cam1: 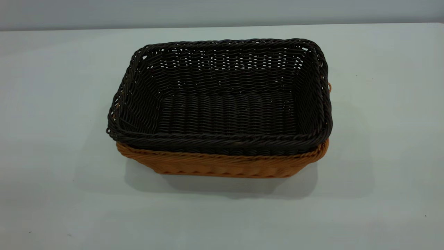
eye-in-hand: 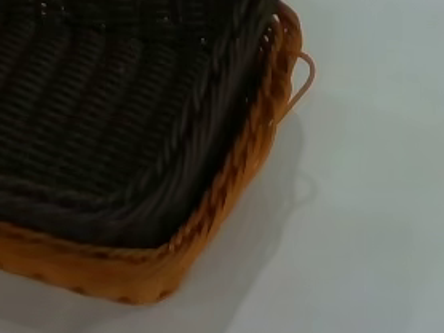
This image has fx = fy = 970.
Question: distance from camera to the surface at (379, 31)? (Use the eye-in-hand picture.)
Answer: 65.3 cm

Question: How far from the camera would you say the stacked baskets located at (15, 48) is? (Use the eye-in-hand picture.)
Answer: 64.0 cm

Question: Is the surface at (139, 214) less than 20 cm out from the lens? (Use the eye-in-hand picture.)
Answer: no

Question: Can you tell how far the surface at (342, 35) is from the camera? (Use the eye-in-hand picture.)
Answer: 65.1 cm

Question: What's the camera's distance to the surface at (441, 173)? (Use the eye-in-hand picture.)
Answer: 57.9 cm

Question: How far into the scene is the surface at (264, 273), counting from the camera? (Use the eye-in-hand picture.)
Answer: 54.3 cm

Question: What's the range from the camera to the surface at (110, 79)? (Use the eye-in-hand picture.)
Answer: 61.7 cm

